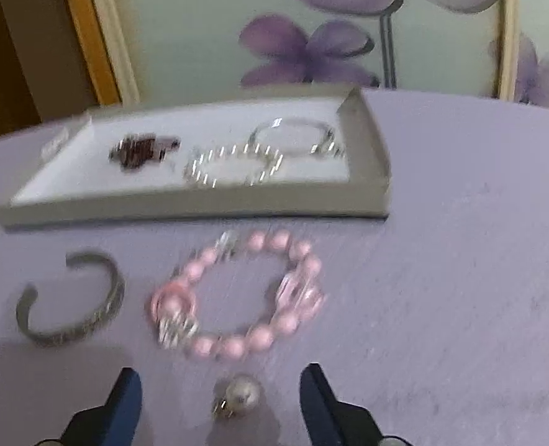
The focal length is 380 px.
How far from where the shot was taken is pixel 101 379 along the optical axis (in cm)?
15.0

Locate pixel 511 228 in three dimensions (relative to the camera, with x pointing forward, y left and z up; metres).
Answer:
(0.214, -0.154, 0.002)

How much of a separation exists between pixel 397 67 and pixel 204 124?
528 mm

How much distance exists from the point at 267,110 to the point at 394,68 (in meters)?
0.478

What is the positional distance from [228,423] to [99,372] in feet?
0.221

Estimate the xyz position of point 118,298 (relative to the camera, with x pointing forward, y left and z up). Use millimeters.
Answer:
(190, 83, -39)

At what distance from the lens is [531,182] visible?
0.258m

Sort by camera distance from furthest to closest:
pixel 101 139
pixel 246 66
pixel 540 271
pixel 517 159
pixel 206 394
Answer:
1. pixel 246 66
2. pixel 101 139
3. pixel 517 159
4. pixel 540 271
5. pixel 206 394

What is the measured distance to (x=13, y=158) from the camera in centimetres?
40.2

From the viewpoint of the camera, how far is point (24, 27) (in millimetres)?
1578

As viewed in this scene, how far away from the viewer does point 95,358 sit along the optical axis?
0.524 feet

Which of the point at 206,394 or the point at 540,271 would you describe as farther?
the point at 540,271

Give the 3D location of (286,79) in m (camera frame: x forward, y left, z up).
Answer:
(0.759, -0.031, 0.298)

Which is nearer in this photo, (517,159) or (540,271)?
(540,271)

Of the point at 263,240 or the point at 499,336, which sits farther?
the point at 263,240

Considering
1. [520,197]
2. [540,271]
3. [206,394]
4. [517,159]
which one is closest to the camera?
[206,394]

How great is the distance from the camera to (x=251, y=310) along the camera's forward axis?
0.179 meters

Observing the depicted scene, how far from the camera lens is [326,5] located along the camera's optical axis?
656 mm

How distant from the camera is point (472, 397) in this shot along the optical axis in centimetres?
13.1

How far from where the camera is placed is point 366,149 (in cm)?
28.8

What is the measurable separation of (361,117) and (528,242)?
7.20 inches

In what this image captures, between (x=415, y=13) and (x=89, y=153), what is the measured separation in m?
0.652

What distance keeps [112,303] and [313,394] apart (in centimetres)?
13.2
